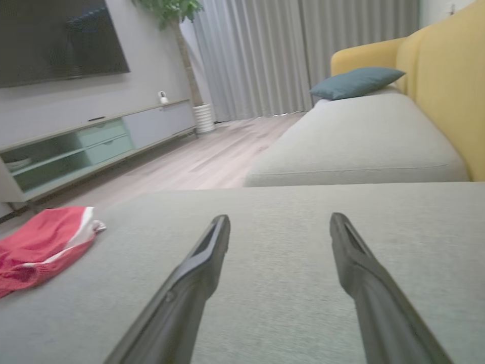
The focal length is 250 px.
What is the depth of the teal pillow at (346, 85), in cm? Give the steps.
Physical size ~ 53.0 cm
Endpoints: (316, 95), (398, 70)
Apparent size = sqrt((398 - 316)**2 + (95 - 70)**2) = 86 px
Distance = focal length * physical size / apparent size = 250 * 53.0 / 86 = 154.1 cm
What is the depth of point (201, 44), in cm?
374.8
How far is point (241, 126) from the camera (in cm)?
349.0
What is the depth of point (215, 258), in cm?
9.2
